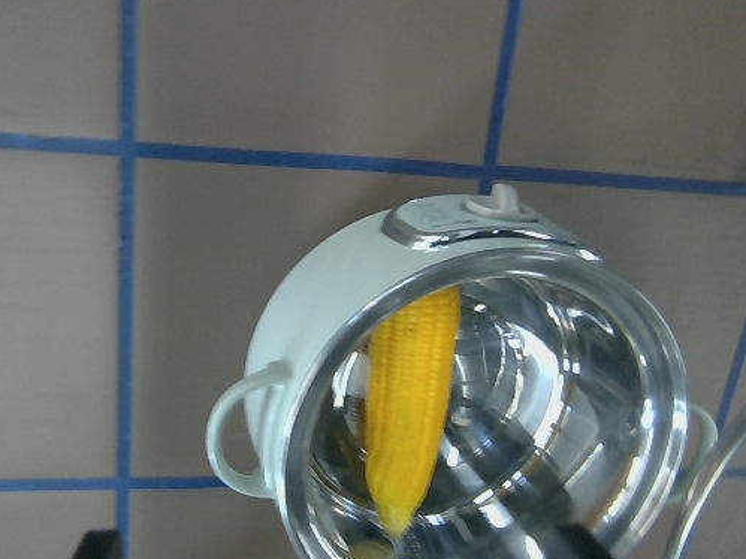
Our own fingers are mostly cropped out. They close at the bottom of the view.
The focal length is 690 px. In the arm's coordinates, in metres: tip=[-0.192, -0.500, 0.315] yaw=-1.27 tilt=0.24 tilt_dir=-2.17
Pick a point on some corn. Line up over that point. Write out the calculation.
Corn: at (411, 346)
Where the gripper would land: (220, 244)
Error right in the image ≈ 0.102 m
Error up in the image ≈ -0.043 m
Image right, in the arm's axes = (cos(yaw), sin(yaw)) = (cos(-1.27), sin(-1.27)) = (0.296, -0.955)
Image up, in the arm's axes = (-sin(yaw), cos(yaw)) = (0.955, 0.296)
Move = error right · image right + error up · image up = 0.102 · (0.296, -0.955) + (-0.043) · (0.955, 0.296) = (-0.011, -0.110) m
New position = tip + move = (-0.192, -0.500) + (-0.011, -0.110) = (-0.203, -0.610) m
Length of the move = √((-0.011)² + (-0.110)²) = 0.111 m
Lined up before moving (within 0.02 m)? 0.111 ≥ 0.02, so no
